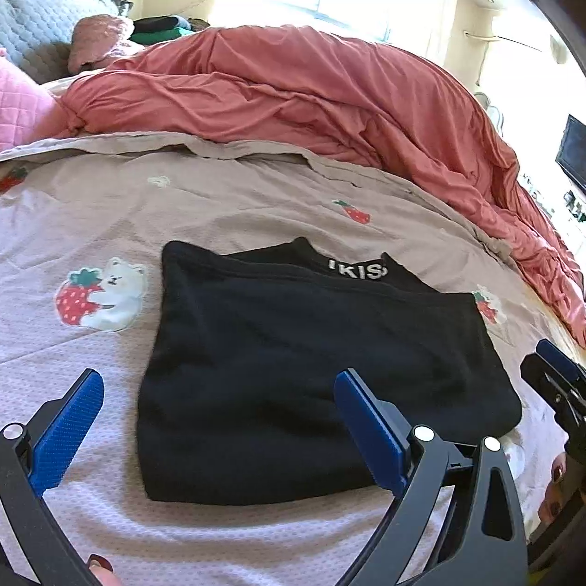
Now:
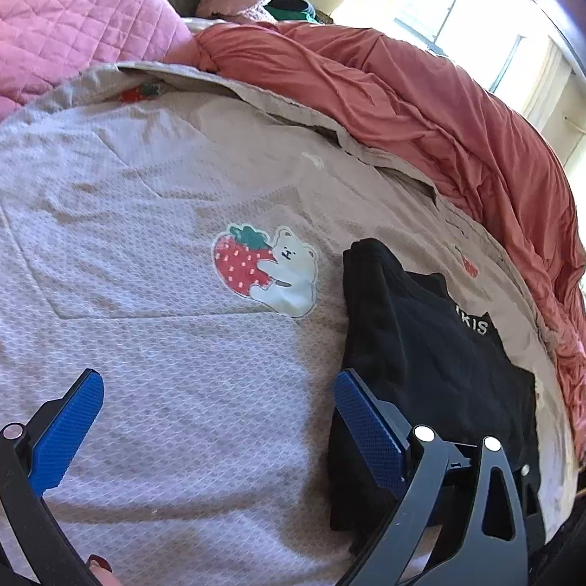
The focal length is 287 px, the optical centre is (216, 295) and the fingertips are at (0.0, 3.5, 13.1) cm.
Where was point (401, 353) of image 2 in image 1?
[200, 337]
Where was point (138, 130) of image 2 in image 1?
[8, 217]
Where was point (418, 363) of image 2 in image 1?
[230, 340]
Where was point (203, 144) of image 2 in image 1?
[55, 209]
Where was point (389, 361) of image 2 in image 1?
[176, 348]
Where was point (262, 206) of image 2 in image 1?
[97, 247]
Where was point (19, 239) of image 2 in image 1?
out of view
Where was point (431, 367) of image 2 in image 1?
[251, 339]
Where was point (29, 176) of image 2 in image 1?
out of view
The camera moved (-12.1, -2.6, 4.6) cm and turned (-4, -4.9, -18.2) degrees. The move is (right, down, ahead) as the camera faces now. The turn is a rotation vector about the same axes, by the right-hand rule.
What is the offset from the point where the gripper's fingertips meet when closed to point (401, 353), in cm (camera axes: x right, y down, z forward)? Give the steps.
In image 1: (200, 337)
Lens distortion: too large to triangulate
Depth ≈ 15.9 cm
Right of the camera ≈ 12.2 cm
Down from the camera ≈ 3.8 cm
Offset = (right, down, depth) - fingertips = (12.2, 3.8, 15.9) - (0.0, 3.5, 13.1) = (12.2, 0.3, 2.8) cm
Would the fingertips close on that exact spot? no
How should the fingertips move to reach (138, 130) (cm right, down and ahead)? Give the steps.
In image 1: (8, 217)
Lens distortion: too large to triangulate
Depth ≈ 26.8 cm
Right of the camera ≈ -8.6 cm
Down from the camera ≈ -18.1 cm
Offset = (right, down, depth) - fingertips = (-8.6, -18.1, 26.8) - (0.0, 3.5, 13.1) = (-8.6, -21.6, 13.7) cm
Would the fingertips close on that exact spot? no
